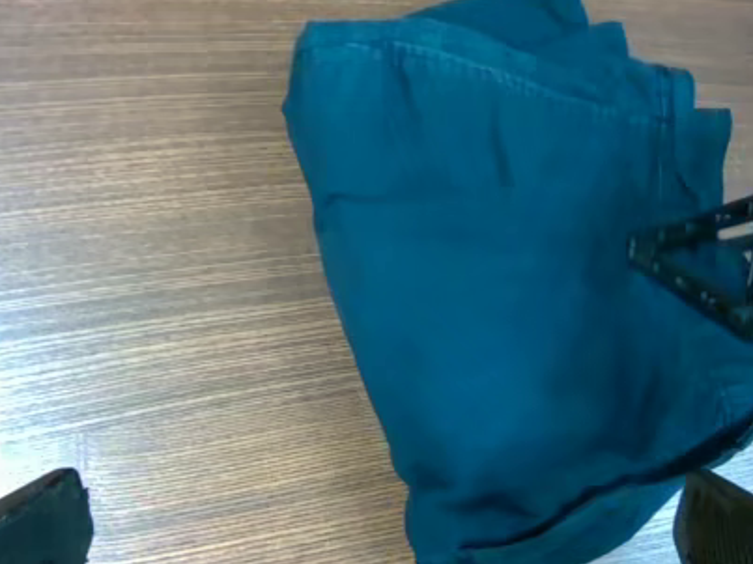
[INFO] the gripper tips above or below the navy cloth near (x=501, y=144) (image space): Below.
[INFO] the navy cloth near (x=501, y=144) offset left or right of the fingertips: 6.3 cm to the right.
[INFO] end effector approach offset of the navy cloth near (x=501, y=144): 26.6 cm.
